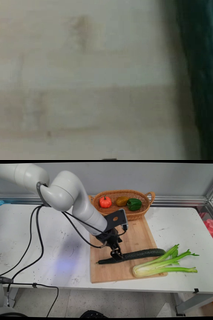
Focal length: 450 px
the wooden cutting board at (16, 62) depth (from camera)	28.6 cm
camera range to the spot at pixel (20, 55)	28.8 cm
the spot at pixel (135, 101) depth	26.8 cm
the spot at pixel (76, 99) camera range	27.4 cm
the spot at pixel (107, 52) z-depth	28.0 cm
